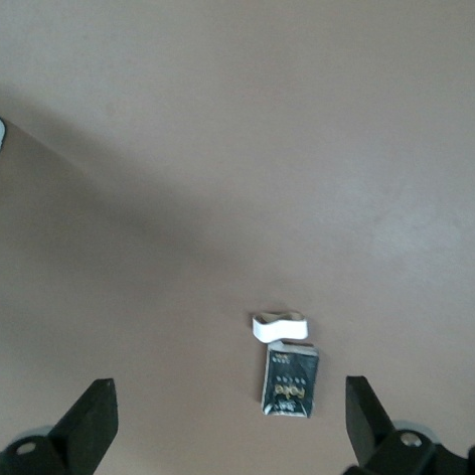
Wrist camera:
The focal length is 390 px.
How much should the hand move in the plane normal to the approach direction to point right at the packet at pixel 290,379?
right: 4.8cm, then down: 11.0cm
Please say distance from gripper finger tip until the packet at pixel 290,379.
26.0cm
